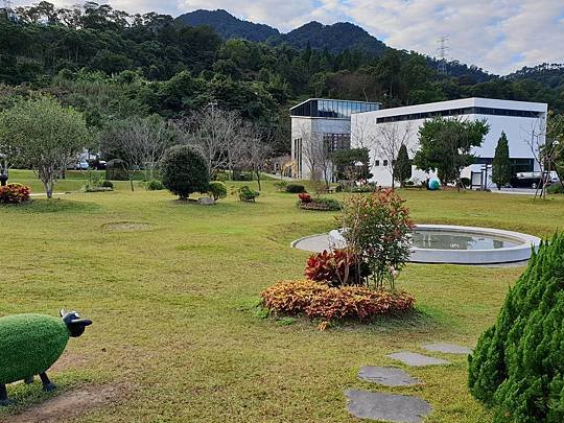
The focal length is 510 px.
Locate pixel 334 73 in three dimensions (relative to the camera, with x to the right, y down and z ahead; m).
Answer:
(7.32, -19.16, 70.64)

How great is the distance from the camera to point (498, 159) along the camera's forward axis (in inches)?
1436

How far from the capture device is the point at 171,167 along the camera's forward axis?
1970 cm

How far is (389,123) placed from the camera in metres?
49.1

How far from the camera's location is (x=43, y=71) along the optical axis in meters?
53.1

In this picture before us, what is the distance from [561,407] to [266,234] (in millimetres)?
11462

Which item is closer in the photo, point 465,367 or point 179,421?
point 179,421

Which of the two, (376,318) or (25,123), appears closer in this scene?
(376,318)

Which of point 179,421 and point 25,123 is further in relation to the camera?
point 25,123

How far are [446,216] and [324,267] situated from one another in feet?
41.6

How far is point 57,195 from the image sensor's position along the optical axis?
2105 centimetres

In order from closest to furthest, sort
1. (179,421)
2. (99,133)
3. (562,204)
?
(179,421) → (562,204) → (99,133)

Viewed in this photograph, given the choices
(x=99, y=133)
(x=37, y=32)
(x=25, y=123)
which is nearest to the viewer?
(x=25, y=123)

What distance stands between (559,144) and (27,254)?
25028mm

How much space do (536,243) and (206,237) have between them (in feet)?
25.5

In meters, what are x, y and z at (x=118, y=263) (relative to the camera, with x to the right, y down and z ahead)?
(-2.87, 0.92, 8.79)

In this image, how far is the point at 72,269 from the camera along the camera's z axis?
318 inches

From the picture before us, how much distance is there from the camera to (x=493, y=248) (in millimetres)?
12114

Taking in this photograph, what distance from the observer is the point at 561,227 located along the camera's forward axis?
51.0 feet

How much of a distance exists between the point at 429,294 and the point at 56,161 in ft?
49.3

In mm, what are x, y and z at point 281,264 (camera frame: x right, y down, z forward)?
(-11, 999, 9460)

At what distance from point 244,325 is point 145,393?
6.87ft

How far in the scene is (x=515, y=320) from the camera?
2715 millimetres
